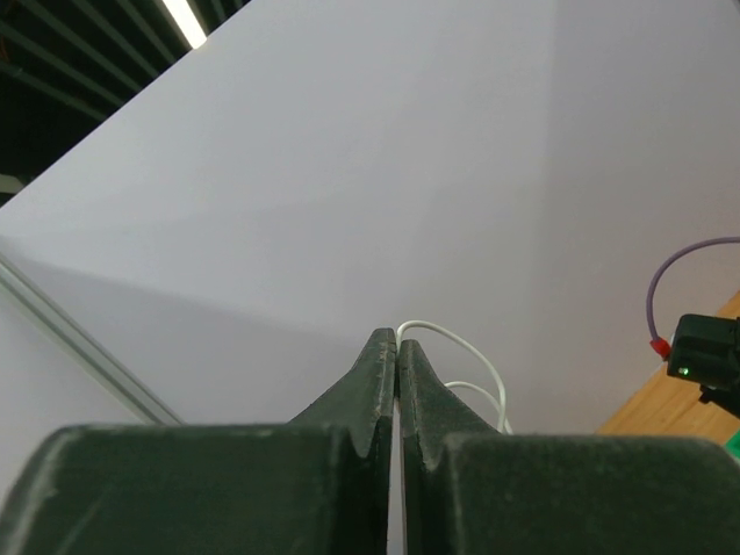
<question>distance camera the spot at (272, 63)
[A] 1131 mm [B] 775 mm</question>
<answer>B</answer>
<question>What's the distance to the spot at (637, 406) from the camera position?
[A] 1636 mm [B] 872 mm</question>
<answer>B</answer>
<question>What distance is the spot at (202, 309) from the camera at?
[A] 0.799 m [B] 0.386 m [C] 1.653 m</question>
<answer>A</answer>
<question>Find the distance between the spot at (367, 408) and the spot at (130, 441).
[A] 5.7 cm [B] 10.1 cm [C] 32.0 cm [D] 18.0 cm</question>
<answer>A</answer>
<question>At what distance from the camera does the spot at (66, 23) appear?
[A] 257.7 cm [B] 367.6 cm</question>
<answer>A</answer>
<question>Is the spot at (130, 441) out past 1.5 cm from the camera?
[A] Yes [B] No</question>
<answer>A</answer>
